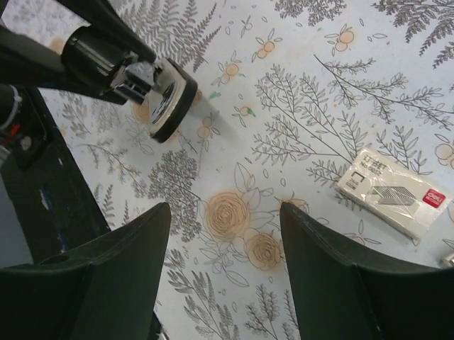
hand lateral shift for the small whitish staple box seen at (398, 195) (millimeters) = right by 100
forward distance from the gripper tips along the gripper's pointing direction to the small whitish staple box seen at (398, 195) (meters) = 0.012
